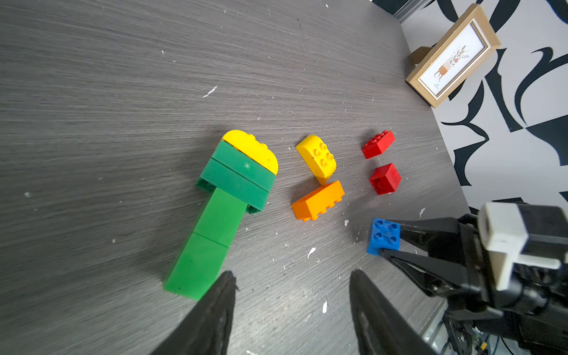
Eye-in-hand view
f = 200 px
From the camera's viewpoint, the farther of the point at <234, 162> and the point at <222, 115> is the point at <222, 115>.
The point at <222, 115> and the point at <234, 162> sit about 7.1 centimeters from each other.
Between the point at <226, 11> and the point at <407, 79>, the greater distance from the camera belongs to the point at <407, 79>.
